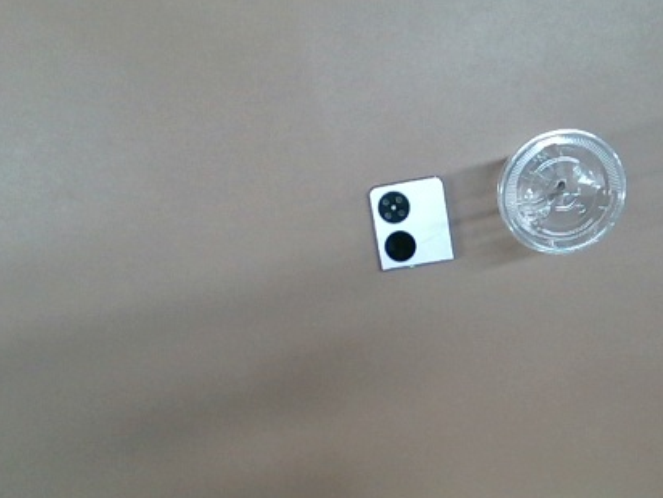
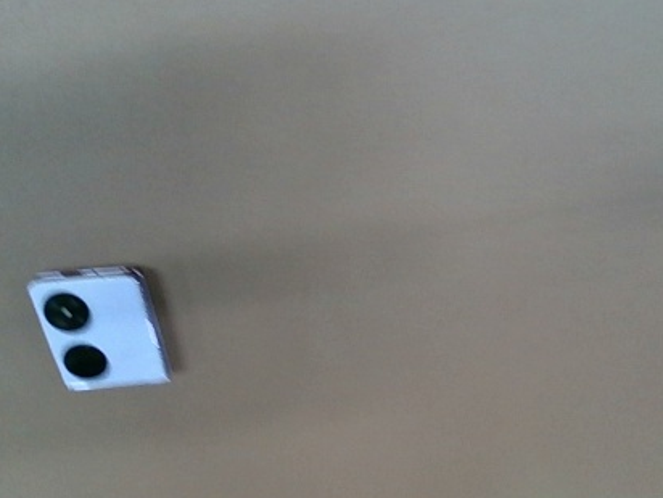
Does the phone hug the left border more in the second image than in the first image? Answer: yes
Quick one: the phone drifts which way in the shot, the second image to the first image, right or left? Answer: right
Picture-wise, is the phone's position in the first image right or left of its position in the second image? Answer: right
